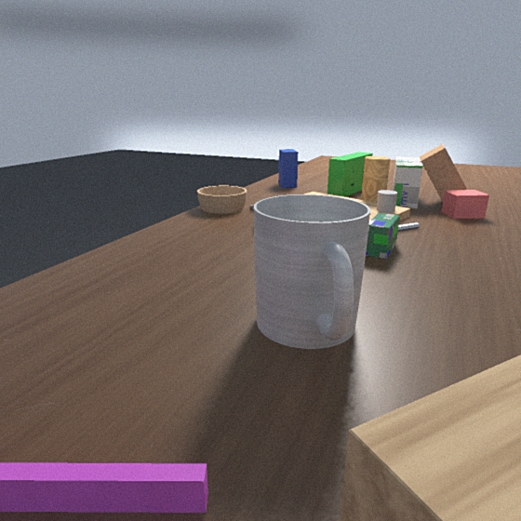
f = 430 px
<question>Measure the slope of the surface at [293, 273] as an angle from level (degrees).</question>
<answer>89</answer>
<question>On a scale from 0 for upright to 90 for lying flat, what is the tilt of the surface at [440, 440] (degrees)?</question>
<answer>90</answer>
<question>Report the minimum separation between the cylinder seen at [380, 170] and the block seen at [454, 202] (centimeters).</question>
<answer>7.7</answer>
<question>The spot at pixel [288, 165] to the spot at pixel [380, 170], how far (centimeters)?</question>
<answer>18.4</answer>
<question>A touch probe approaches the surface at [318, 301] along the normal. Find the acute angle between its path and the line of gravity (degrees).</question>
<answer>88</answer>
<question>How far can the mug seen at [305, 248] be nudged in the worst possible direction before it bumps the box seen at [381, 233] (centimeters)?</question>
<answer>11.7</answer>
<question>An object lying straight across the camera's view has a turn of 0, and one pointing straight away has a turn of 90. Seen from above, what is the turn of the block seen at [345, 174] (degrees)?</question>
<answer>54</answer>
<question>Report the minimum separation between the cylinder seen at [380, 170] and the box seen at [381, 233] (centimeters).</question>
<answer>15.3</answer>
